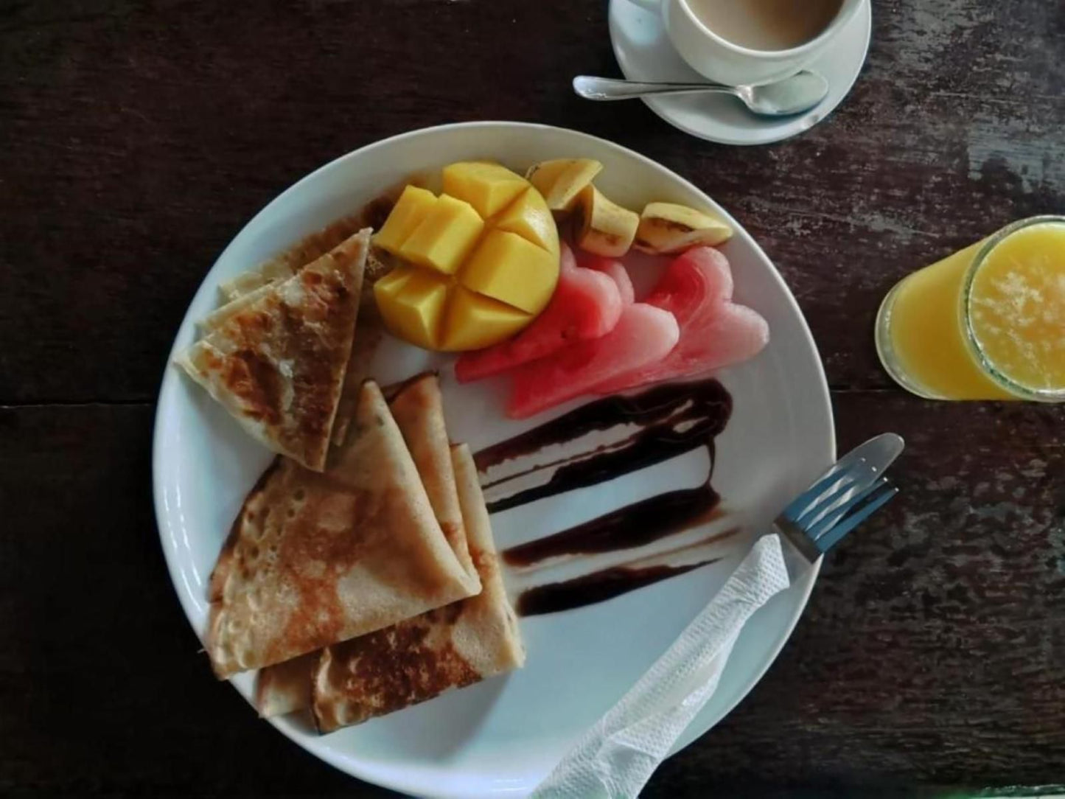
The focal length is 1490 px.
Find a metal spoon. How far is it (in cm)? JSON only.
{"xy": [750, 96], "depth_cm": 67.9}
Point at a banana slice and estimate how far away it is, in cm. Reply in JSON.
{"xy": [677, 228], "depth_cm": 67.2}
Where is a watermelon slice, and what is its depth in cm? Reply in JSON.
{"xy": [595, 360], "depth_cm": 67.9}
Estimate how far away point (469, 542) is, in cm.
68.3
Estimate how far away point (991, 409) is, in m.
0.732
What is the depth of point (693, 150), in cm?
71.2
